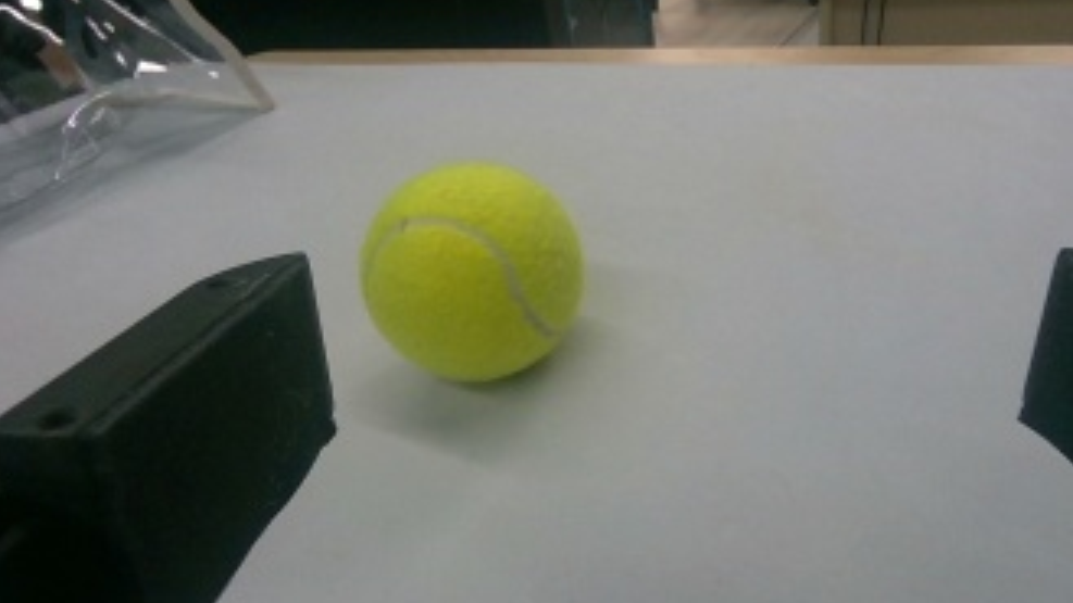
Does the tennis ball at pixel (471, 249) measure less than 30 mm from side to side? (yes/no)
no
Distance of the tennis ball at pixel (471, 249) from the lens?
189 mm
